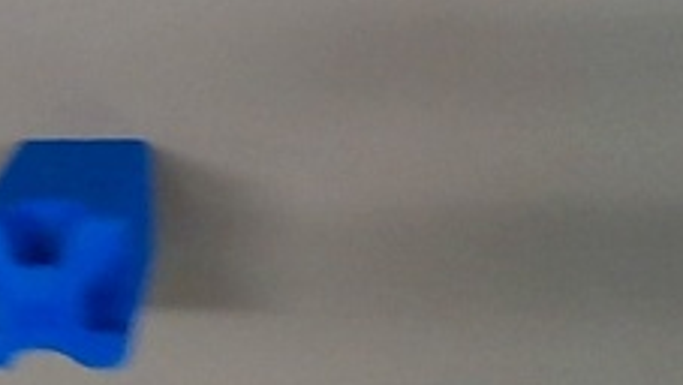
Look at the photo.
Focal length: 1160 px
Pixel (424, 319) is 0 centimetres above the table.
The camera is 38 centimetres above the table.
